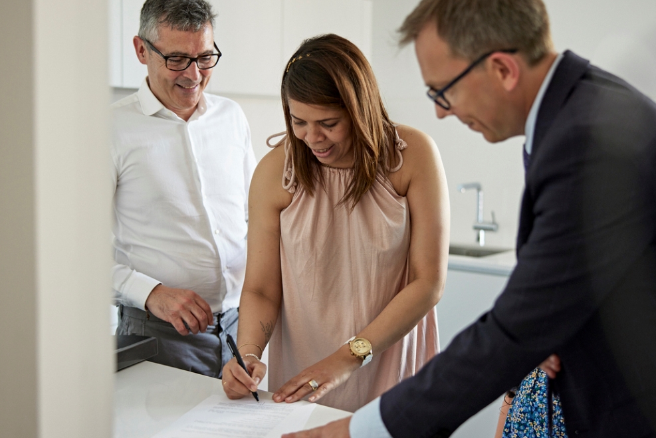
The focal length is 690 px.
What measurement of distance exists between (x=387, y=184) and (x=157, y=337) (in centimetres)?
69

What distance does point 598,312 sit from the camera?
0.92 meters

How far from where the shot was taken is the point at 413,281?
150cm

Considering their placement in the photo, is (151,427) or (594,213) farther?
(151,427)

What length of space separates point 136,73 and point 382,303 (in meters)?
1.67

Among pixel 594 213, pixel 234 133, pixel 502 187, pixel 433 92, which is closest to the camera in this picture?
pixel 594 213

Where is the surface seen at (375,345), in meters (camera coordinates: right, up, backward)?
(0.10, -0.26, -1.43)

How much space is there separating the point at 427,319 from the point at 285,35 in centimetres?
213

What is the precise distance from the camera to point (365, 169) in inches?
59.0

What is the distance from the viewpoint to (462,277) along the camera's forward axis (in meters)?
2.93

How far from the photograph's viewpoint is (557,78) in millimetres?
912

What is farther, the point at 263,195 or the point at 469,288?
the point at 469,288

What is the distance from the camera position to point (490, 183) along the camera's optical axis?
3.49 m

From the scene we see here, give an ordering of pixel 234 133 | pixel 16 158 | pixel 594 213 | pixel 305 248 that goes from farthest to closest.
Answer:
pixel 234 133, pixel 305 248, pixel 594 213, pixel 16 158

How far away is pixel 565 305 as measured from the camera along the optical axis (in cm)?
87

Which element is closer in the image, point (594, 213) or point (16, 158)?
point (16, 158)

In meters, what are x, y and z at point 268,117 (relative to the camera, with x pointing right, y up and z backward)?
(-0.31, 0.53, -3.61)

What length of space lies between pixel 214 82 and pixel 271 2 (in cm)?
55

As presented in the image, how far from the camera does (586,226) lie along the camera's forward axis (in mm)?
830

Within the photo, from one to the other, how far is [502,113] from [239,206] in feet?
3.83

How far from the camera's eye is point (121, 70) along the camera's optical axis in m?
2.70

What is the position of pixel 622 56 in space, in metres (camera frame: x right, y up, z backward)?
(1.37, 0.75, -3.17)

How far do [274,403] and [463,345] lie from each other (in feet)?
1.58
